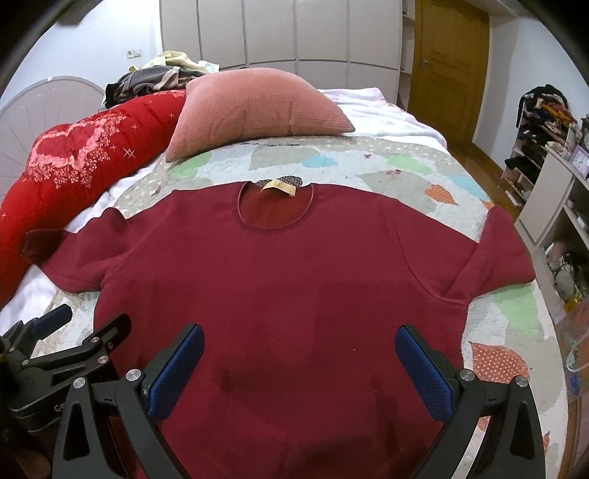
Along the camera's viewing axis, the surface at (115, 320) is twelve centimetres out.
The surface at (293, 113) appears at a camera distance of forty-one centimetres.
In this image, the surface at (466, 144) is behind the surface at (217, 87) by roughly one hundred fifty-four centimetres.
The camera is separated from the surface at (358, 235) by twenty-four centimetres.
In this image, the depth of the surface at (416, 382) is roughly eight centimetres.
